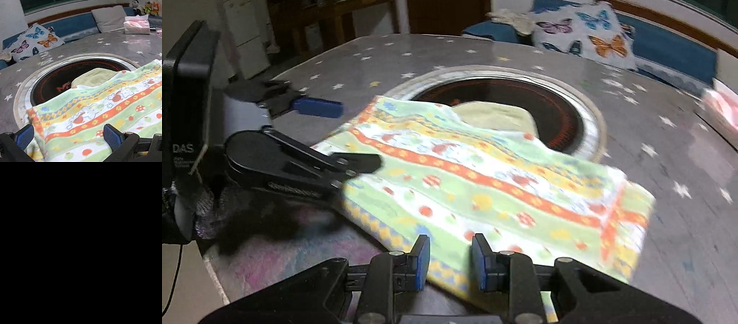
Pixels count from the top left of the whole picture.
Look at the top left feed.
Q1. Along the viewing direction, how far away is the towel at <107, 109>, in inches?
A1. Around 7.2 inches.

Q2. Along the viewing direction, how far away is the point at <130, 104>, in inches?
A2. Around 7.1 inches.

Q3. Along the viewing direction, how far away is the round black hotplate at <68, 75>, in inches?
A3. Around 13.6 inches.

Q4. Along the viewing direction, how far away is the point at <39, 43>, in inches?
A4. Around 57.7 inches.

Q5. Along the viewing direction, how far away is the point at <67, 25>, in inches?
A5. Around 72.6 inches.

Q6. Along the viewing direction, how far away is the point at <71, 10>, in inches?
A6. Around 87.4 inches.

